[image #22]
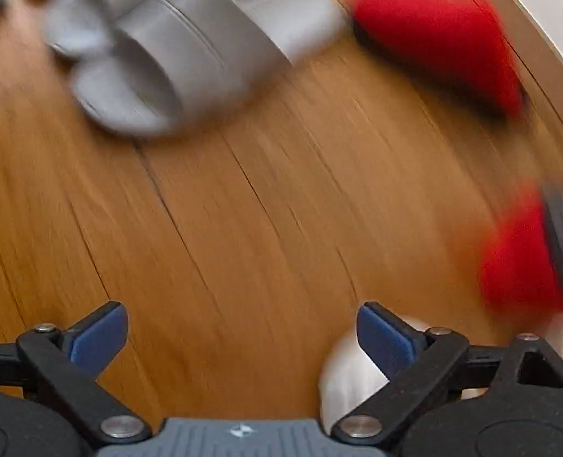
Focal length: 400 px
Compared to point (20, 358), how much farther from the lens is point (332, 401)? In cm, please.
14.7
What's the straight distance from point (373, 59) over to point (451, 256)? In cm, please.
19.4
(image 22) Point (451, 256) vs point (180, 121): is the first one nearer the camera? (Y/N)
N
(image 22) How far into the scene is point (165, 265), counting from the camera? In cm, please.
22.5
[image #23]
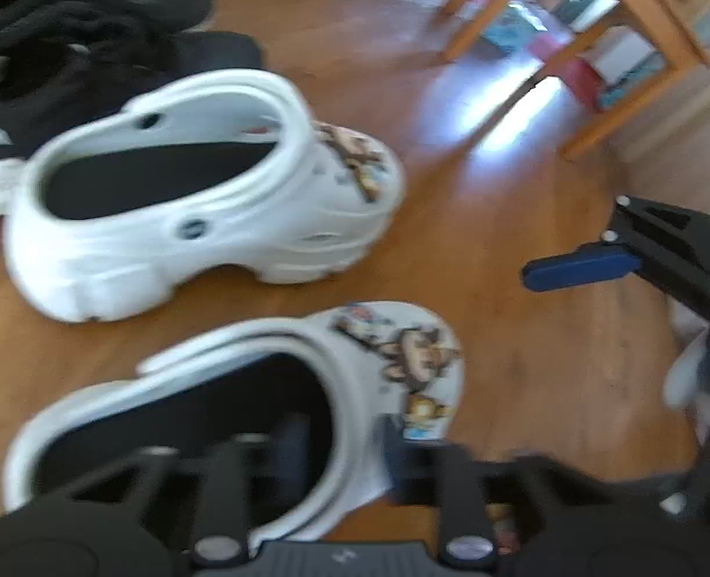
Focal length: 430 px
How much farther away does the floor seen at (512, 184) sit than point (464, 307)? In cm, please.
16.4
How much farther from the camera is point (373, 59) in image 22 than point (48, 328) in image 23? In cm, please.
15.5
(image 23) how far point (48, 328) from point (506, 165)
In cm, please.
55.0
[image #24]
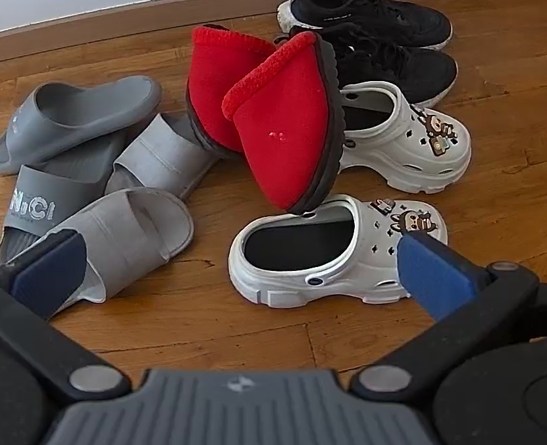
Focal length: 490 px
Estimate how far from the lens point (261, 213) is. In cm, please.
62.6
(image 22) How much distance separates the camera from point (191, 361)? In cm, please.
21.0
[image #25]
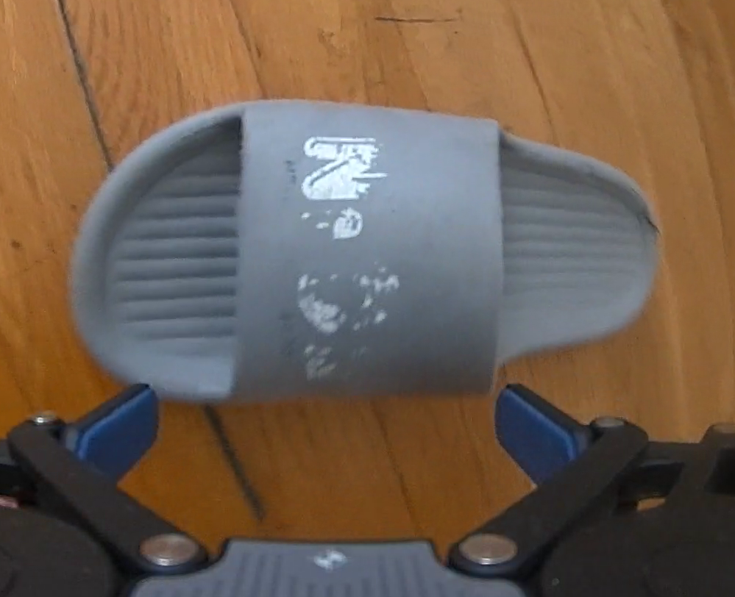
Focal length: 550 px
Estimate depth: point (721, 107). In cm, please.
21.8
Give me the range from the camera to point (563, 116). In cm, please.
18.4
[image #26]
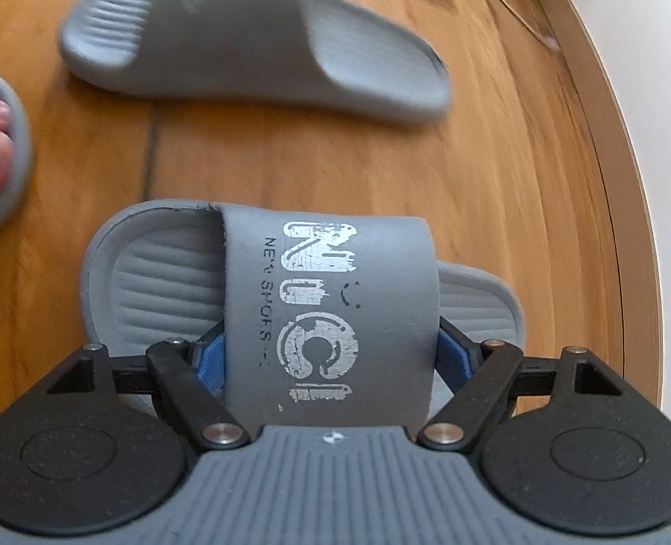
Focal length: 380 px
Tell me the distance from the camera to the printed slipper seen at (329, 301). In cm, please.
12.4
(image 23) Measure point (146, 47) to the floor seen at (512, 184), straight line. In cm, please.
45.8
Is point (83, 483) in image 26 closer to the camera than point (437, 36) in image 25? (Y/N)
Y
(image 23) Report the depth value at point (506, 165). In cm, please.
55.1
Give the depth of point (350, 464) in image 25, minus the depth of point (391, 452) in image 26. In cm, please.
11.3
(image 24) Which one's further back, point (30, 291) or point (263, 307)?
point (263, 307)
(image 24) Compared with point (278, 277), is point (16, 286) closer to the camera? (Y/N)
Y
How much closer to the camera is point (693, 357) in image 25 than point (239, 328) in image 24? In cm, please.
31.7
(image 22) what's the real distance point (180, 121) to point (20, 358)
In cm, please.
20.4
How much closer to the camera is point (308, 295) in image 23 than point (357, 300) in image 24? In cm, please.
26.2
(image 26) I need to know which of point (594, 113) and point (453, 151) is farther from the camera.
point (594, 113)
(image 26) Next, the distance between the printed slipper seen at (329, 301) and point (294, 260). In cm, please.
1.8
